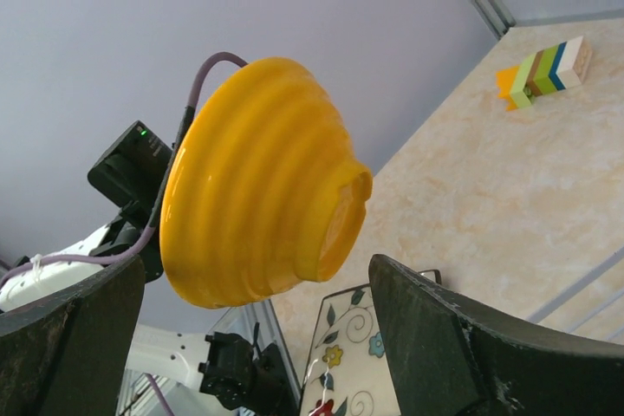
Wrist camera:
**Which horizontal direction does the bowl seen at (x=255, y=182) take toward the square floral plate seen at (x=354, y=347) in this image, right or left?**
Right.

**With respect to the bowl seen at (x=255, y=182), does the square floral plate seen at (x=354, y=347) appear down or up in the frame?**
Down.

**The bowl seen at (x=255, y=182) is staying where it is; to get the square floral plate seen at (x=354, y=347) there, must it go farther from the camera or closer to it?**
Closer.

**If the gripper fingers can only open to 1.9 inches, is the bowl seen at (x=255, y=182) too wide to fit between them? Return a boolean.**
True

